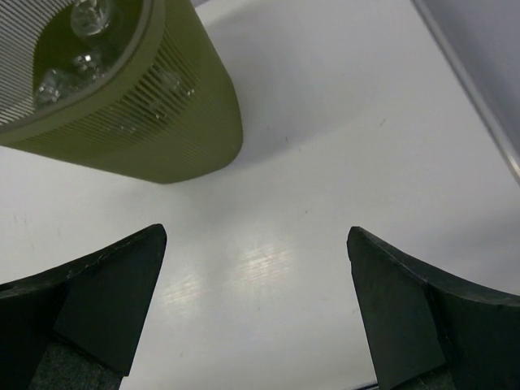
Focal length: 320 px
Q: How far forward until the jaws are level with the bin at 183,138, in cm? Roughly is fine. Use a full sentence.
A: Along the tool axis, the bin at 183,138 sits beyond the tool tip by 21 centimetres.
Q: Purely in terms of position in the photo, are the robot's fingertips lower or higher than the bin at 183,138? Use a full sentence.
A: The robot's fingertips are lower in the photo.
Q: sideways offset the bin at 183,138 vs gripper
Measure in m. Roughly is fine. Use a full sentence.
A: The side offset from the fingertips to the bin at 183,138 works out to 0.09 metres left.
